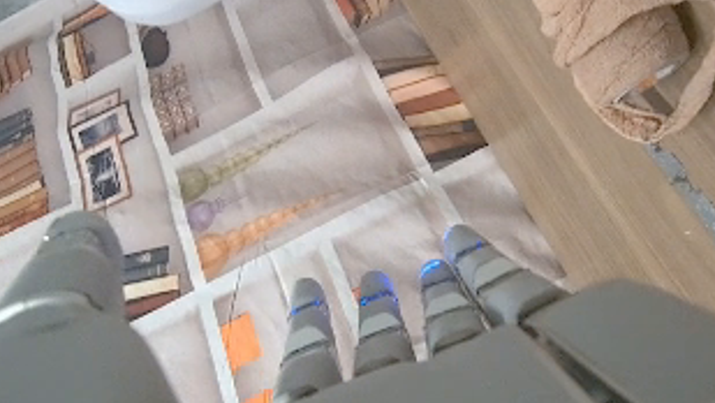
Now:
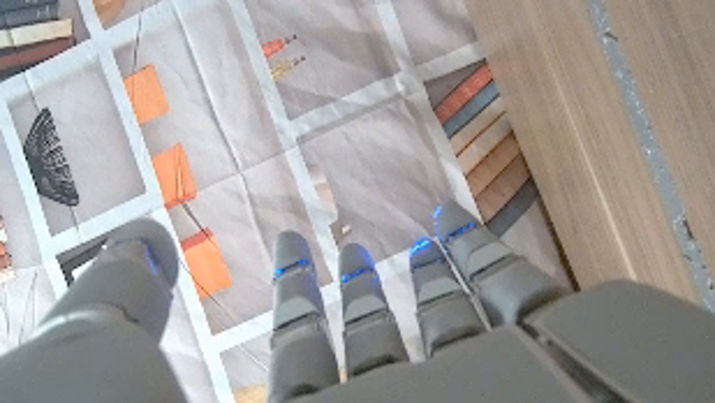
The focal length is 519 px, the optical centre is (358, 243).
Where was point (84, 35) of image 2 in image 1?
[188, 288]
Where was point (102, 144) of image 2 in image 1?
[193, 392]
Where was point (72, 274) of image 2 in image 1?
out of view
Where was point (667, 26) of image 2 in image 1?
out of view
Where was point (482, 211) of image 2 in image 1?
out of view
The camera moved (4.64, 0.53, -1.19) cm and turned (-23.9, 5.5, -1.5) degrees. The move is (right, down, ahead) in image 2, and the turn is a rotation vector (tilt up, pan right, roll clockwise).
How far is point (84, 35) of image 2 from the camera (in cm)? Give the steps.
Match in image 1: (188, 288)
Lens distortion: small, but non-square pixels can throw off triangulation
Depth by eye ~ 60.2 cm
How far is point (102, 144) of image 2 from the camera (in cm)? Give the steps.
Match in image 1: (193, 392)
Lens distortion: small, but non-square pixels can throw off triangulation
Depth by eye ~ 59.3 cm
